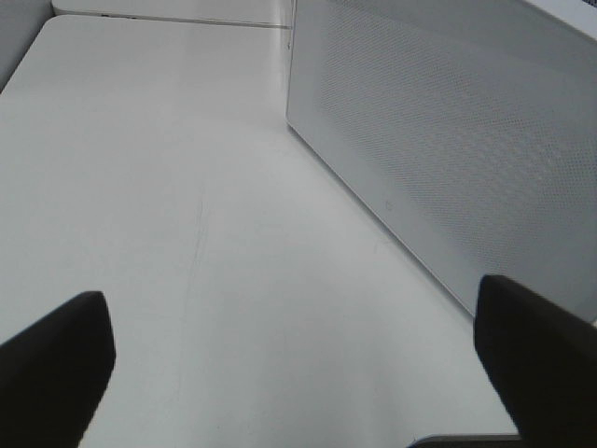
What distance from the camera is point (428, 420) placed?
0.352m

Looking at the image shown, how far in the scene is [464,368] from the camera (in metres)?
0.381

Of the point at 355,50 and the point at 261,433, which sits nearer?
the point at 261,433

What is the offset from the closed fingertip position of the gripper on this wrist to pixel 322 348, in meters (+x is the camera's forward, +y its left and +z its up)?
(0.261, -0.021, -0.088)

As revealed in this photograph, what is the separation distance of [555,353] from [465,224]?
0.293 meters

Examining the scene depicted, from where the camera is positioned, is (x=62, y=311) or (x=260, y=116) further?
(x=260, y=116)

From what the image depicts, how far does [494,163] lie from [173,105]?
1.279 feet

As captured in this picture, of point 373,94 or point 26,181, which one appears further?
point 26,181

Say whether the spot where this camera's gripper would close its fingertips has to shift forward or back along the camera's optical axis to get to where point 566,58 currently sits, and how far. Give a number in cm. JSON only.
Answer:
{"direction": "forward", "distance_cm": 13.7}

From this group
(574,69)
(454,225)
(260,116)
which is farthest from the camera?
(260,116)

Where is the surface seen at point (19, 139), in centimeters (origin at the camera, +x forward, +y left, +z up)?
(51.0, 30.4, 7.0)

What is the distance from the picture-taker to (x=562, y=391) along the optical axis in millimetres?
88

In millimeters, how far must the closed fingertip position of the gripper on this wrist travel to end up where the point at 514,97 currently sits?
242

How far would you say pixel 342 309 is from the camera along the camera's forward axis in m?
0.407

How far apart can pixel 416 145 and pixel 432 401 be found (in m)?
0.204

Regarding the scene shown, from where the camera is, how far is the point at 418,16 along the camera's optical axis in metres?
0.332

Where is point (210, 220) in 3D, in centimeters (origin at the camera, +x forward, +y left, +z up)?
(45.8, 8.6, -1.7)

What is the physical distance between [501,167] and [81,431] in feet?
0.981

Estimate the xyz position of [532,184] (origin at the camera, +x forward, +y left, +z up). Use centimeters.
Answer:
(30.6, -15.5, 1.3)

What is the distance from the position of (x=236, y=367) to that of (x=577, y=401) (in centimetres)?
31.4

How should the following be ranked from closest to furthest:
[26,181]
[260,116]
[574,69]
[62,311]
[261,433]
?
[62,311] < [574,69] < [261,433] < [26,181] < [260,116]

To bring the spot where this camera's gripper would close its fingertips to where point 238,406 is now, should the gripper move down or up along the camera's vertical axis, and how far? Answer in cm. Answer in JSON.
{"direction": "down", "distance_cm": 12.0}

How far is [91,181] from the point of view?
47.9cm

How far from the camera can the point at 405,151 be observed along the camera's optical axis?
0.398 meters

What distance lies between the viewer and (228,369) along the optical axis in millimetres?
365

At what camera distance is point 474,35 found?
301 millimetres

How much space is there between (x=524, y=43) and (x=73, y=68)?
541mm
